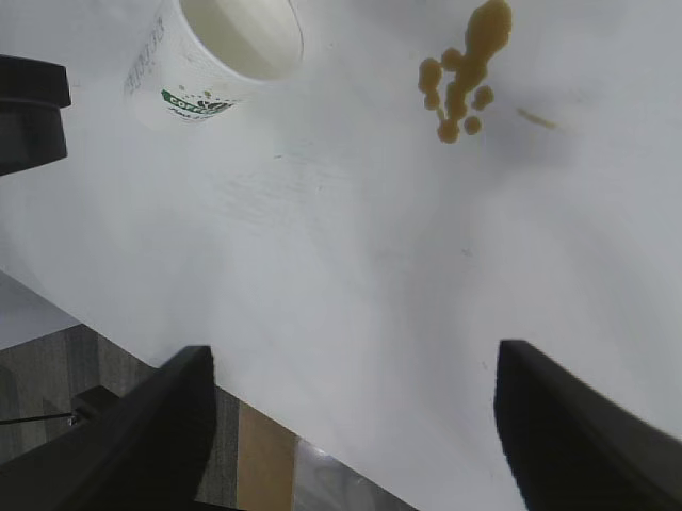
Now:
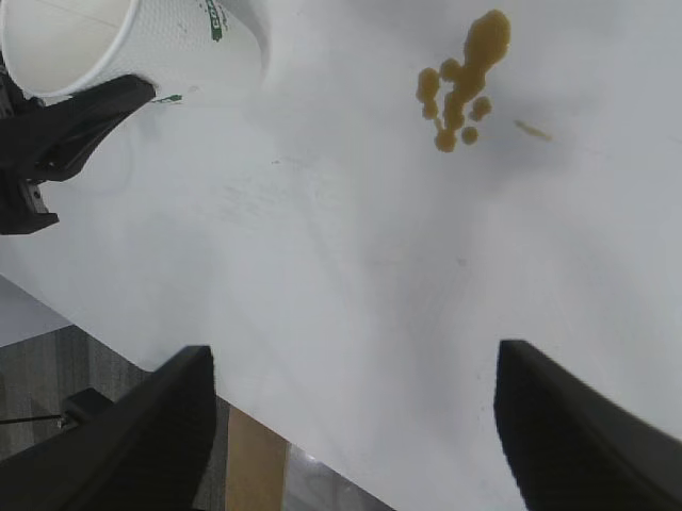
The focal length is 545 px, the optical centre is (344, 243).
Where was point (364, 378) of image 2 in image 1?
[371, 371]
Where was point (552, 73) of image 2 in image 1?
[554, 61]
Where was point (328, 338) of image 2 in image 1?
[334, 331]
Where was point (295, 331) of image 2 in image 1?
[301, 325]
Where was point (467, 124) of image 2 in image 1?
[469, 113]
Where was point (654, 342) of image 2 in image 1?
[662, 329]
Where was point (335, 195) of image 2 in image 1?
[338, 188]
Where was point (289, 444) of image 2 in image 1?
[297, 438]
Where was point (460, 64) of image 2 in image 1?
[462, 53]
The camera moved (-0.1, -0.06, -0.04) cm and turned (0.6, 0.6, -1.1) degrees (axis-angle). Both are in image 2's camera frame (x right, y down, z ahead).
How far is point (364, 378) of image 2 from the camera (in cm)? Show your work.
Same point in image 1: (371, 371)
Lens distortion: small
Corrected for the turn = (371, 371) rotated by (-0.6, -0.6, 1.1) degrees = (363, 377)
Disparity in x = 363 - 364 = -1 px, too small to triangulate
Depth by eye ≈ 35.9 cm
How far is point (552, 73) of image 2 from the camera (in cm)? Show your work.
Same point in image 1: (554, 61)
Lens distortion: small
Corrected for the turn = (554, 61) rotated by (-0.6, -0.6, 1.1) degrees = (550, 72)
Disparity in x = 550 - 552 = -2 px, too small to triangulate
Depth by eye ≈ 26.9 cm
